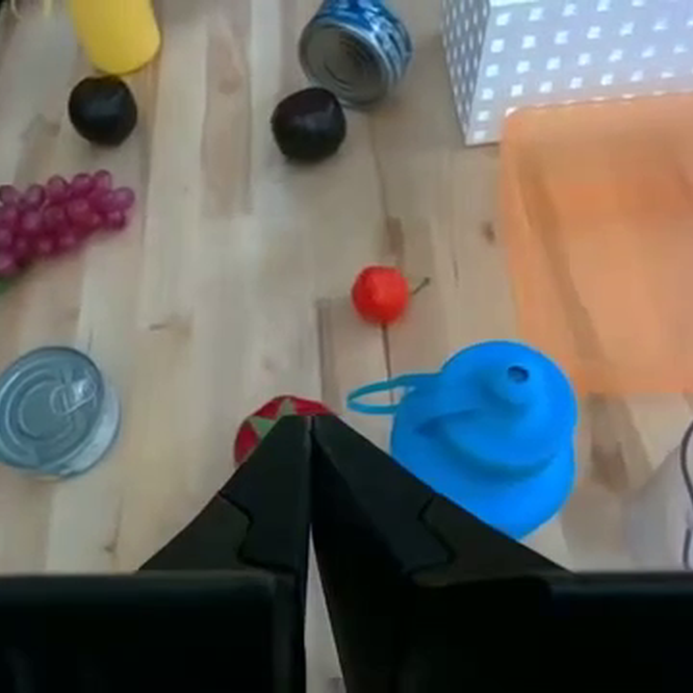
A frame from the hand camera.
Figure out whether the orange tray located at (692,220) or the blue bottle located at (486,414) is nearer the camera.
blue bottle

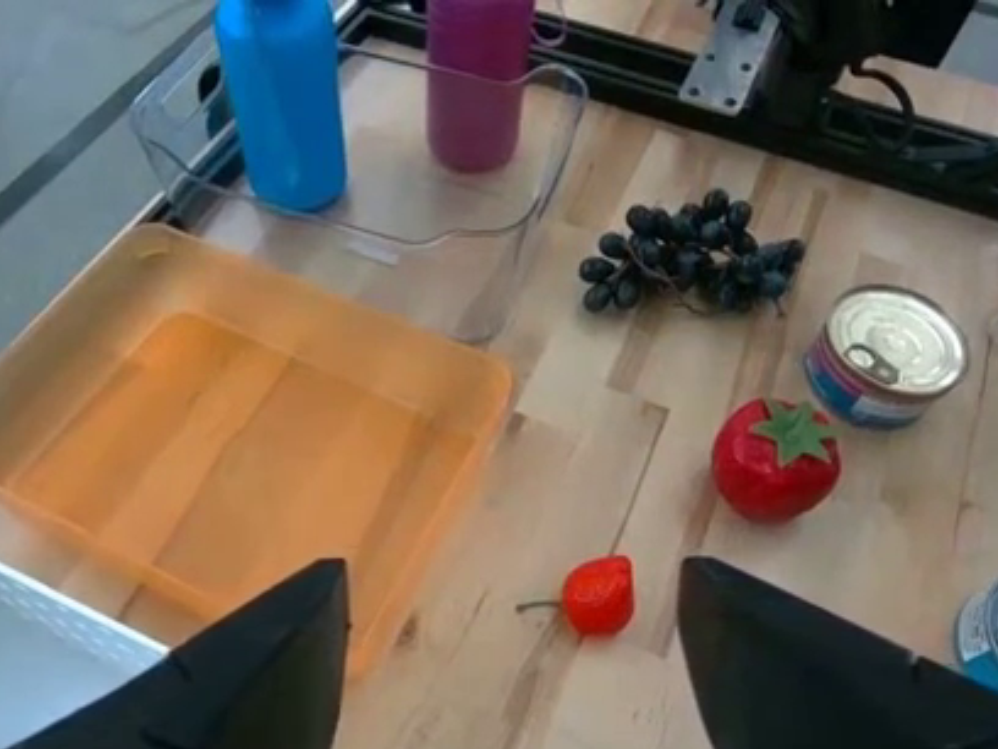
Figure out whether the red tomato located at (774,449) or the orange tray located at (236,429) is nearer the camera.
red tomato

